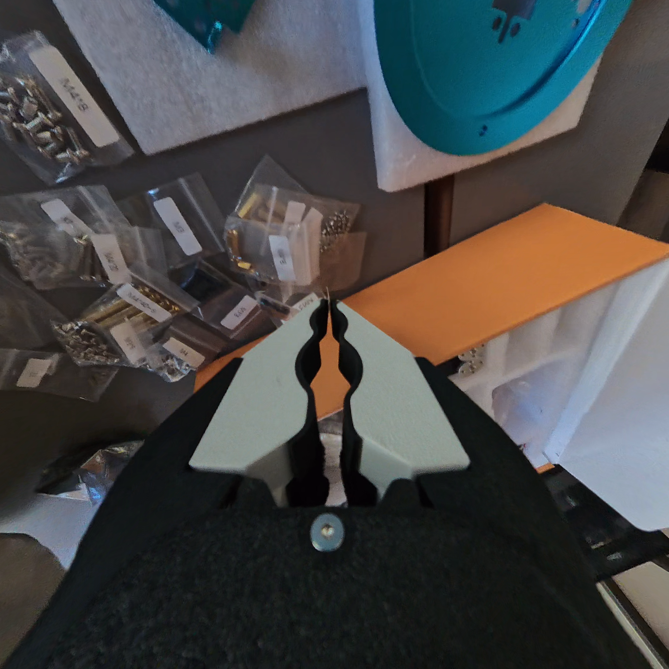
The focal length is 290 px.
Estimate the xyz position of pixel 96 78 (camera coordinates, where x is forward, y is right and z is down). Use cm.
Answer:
(11.4, -9.5, -10.2)

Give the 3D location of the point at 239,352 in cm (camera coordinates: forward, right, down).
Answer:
(21.6, -7.1, 1.4)

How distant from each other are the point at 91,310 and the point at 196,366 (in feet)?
0.230

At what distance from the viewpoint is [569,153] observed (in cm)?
19.2

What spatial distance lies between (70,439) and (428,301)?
0.296 metres

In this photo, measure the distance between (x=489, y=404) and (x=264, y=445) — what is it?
0.233 metres

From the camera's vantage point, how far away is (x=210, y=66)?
0.119 m

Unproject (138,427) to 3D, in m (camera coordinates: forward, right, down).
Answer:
(0.244, -0.166, 0.079)

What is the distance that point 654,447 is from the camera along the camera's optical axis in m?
0.357

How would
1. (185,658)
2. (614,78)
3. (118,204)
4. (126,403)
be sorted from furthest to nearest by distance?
(126,403), (614,78), (118,204), (185,658)

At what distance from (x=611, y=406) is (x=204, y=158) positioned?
0.386 m

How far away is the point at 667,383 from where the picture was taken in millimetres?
262

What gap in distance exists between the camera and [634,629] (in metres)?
3.907

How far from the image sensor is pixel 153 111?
123mm

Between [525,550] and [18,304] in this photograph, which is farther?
[18,304]

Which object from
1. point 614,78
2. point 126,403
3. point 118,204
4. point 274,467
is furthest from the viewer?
point 126,403

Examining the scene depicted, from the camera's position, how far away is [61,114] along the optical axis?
0.375ft

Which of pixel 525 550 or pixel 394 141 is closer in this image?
pixel 525 550

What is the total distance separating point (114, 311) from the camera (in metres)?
0.172

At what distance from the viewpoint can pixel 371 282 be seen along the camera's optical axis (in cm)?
21.6

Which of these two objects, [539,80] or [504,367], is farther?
[504,367]

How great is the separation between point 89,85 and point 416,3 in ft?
0.435

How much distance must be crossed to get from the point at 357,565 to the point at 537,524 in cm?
3.5
